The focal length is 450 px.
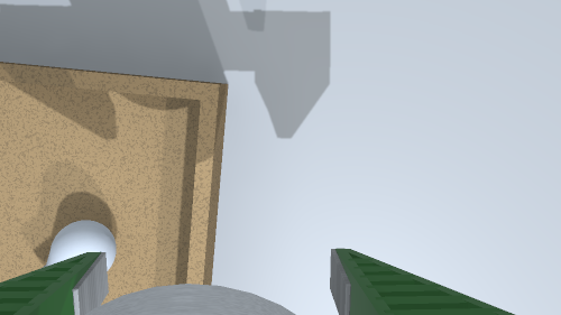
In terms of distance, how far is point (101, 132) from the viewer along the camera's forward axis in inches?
7.52

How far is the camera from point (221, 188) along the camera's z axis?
19.9 cm

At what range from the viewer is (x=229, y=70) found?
191 mm

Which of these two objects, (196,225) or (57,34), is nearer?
(196,225)

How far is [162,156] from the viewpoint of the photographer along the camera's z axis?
193 mm

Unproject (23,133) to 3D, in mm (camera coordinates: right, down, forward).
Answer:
(-111, -10, 190)

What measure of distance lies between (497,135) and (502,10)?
0.171 feet

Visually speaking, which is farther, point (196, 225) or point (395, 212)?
point (395, 212)

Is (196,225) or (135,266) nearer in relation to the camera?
(196,225)

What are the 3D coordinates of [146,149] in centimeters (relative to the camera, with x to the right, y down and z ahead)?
(-5.8, -0.3, 19.3)

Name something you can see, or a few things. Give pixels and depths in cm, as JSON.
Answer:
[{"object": "tray", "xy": [56, 173], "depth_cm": 19.4}, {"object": "bulb", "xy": [82, 242], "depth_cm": 17.6}]

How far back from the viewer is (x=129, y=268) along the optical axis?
0.202 m

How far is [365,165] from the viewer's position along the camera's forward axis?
7.83 inches

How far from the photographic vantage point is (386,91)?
19.4 centimetres

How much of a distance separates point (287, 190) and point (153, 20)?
0.304ft

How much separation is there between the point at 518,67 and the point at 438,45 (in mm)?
36

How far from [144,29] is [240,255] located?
0.107 meters

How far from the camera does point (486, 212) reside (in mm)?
204
